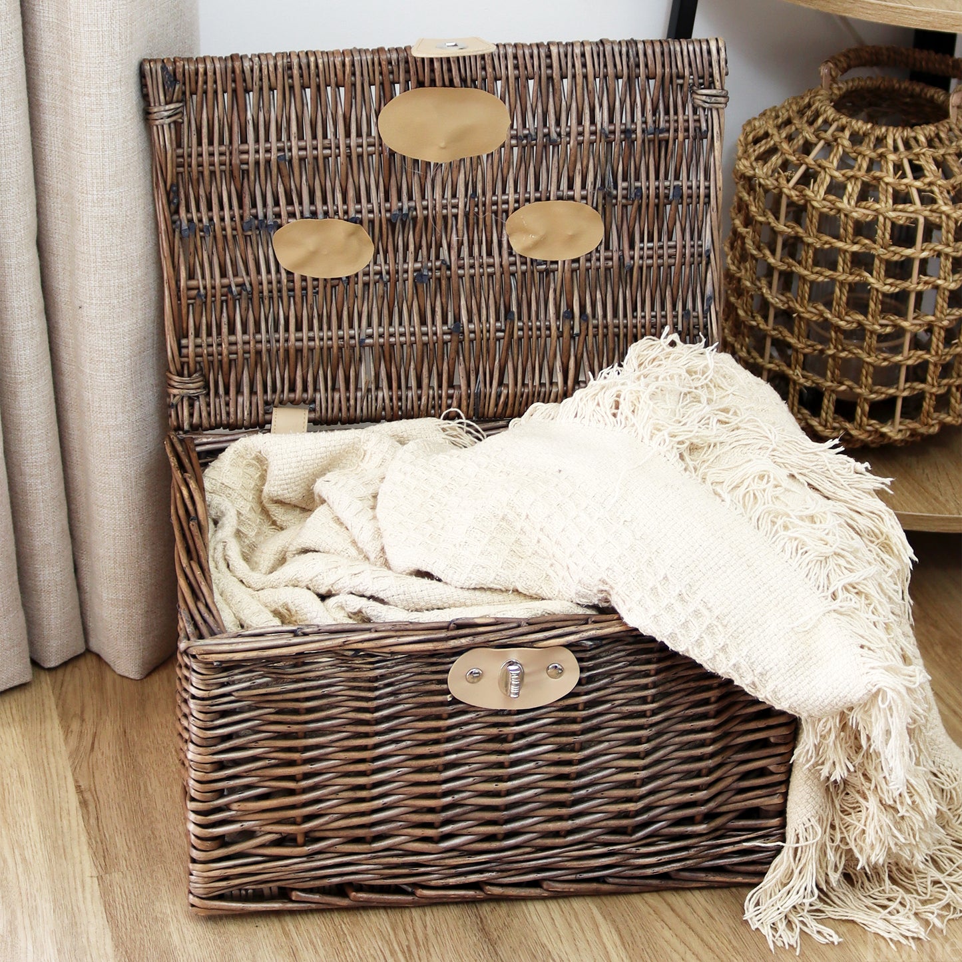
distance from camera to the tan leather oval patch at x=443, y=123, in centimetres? 142 centimeters
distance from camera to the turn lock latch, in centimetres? 123 centimeters
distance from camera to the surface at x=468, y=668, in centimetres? 123 centimeters
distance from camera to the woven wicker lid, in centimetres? 146 centimeters
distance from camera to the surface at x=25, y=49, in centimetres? 136 centimeters
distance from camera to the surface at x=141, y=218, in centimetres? 141 centimeters
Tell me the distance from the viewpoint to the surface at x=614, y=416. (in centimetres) 135 centimeters
